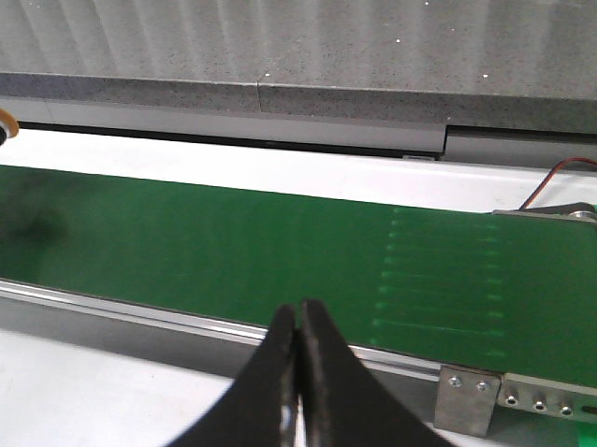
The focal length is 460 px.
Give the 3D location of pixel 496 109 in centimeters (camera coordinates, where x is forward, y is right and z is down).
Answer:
(49.4, 21.1, -12.1)

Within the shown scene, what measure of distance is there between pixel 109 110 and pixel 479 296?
57.2 centimetres

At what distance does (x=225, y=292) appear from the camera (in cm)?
33.9

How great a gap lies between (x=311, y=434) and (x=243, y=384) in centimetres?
1.8

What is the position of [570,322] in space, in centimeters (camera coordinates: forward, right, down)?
(29.6, 17.1, 6.2)

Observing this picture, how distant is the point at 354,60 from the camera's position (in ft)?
1.955

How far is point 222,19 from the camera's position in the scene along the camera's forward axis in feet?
2.562

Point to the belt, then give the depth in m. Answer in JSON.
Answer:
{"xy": [234, 242], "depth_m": 0.379}

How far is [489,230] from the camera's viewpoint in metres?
0.365

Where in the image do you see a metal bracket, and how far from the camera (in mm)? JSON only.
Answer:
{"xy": [472, 396], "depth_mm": 287}

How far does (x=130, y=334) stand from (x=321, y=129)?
1.132ft

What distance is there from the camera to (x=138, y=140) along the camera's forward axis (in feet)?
2.195

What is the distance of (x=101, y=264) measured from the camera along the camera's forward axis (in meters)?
0.374

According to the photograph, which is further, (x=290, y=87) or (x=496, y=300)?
(x=290, y=87)

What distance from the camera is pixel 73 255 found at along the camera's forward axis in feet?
1.262

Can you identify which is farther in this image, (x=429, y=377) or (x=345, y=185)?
(x=345, y=185)

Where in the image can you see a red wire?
(546, 180)

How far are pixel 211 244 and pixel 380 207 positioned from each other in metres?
0.146

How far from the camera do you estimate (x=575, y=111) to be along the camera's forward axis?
472mm

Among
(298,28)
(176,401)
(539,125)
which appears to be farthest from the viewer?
(298,28)
